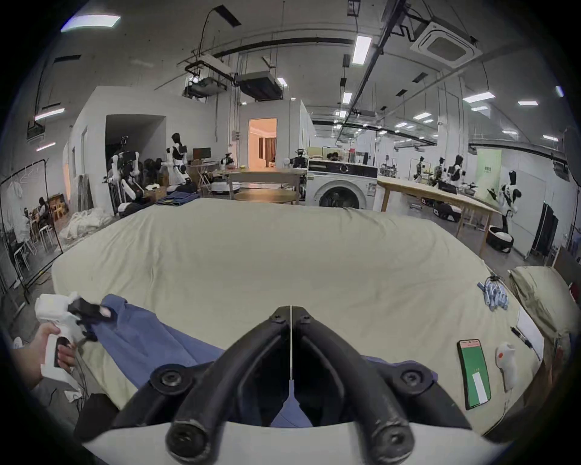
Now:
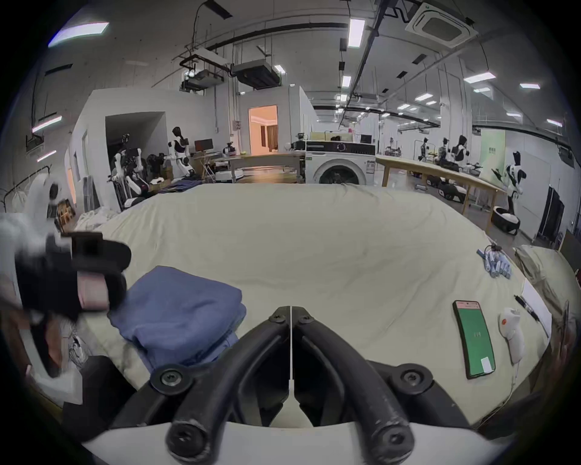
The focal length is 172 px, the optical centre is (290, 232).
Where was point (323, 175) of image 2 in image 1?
[323, 196]
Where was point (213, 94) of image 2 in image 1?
[215, 102]
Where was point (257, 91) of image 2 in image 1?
[258, 103]
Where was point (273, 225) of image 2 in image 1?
[281, 259]
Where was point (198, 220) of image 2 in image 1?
[199, 246]
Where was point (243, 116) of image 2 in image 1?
[242, 127]
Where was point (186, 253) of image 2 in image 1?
[188, 288]
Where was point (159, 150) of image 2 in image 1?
[156, 155]
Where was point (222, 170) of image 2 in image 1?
[219, 180]
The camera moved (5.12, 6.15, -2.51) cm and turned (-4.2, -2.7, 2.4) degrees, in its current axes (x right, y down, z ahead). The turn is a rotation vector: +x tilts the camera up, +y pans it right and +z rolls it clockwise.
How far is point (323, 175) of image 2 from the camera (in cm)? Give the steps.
In image 1: (323, 196)
Lens distortion: small
Corrected for the turn = (323, 196) rotated by (4.2, 2.7, -2.4) degrees = (330, 181)
Disparity in x = 330 - 323 = 7 px, too small to triangulate
Depth by eye ≈ 141.0 cm
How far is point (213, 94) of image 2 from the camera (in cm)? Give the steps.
In image 1: (215, 102)
Lens distortion: too large to triangulate
Depth by eye ≈ 452.1 cm
